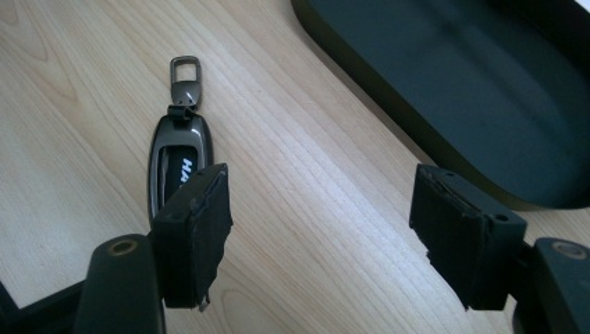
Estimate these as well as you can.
Operator: Need to know if pixel (388, 155) is further from the camera than pixel (180, 249).
Options: No | Yes
Robot: Yes
Operator: Depth estimate for pixel (263, 31), please.
Options: 25 millimetres | 52 millimetres | 111 millimetres | 236 millimetres
Robot: 236 millimetres
Operator: Depth of pixel (455, 137) from the viewer?
Options: 485 millimetres | 225 millimetres
Robot: 225 millimetres
Operator: Of pixel (440, 212) and pixel (457, 14), which lies nearer to the camera?
Options: pixel (440, 212) | pixel (457, 14)
Robot: pixel (440, 212)
Operator: How far is pixel (319, 117) from where the picture was taken?
Options: 145 millimetres | 223 millimetres
Robot: 223 millimetres
Operator: How long would a straight line from pixel (180, 249) to pixel (457, 14) be?
Options: 466 millimetres | 283 millimetres
Robot: 283 millimetres
